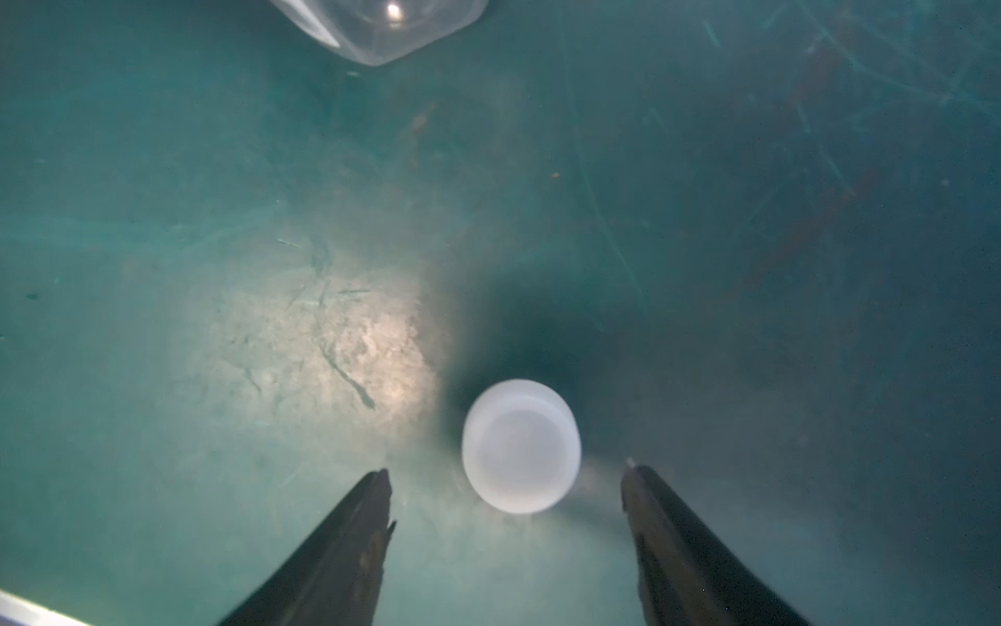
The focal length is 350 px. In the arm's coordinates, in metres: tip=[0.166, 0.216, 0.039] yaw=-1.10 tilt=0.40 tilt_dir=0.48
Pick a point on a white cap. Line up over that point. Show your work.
White cap: at (519, 433)
Going straight down, the gripper lands at: (503, 455)
Gap right in the picture ≈ 0.006 m
Gap up in the picture ≈ 0.007 m
Picture right, in the arm's axes = (cos(yaw), sin(yaw)) = (cos(-1.10), sin(-1.10)) = (0.454, -0.891)
Picture up, in the arm's axes = (-sin(yaw), cos(yaw)) = (0.891, 0.454)
Move = gap right × picture right + gap up × picture up = 0.006 × (0.454, -0.891) + 0.007 × (0.891, 0.454) = (0.009, -0.002) m
New position = tip + move = (0.166, 0.216) + (0.009, -0.002) = (0.175, 0.214) m
Length of the move = √(0.009² + (-0.002)²) = 0.009 m
Already lined up (within 0.02 m)? 0.009 < 0.02, so yes
